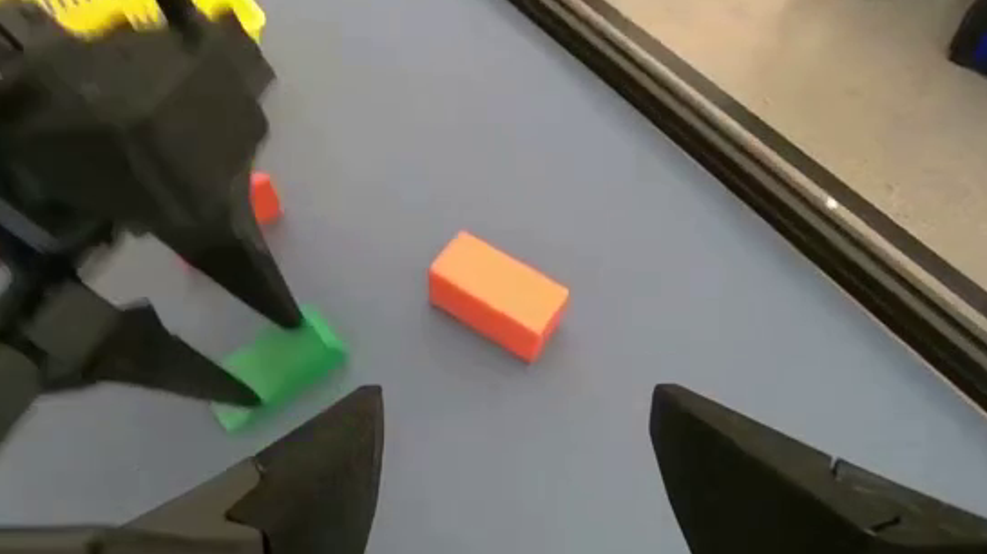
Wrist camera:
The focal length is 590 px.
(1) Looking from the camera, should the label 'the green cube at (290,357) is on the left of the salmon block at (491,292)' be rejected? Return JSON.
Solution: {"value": "no"}
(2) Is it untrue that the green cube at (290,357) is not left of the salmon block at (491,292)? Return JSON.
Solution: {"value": "yes"}
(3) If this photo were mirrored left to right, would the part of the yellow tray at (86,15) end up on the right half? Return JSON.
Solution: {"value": "yes"}
